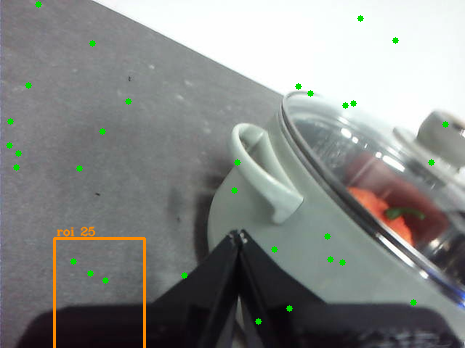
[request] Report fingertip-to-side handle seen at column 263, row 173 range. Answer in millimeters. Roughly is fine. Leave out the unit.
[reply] 63
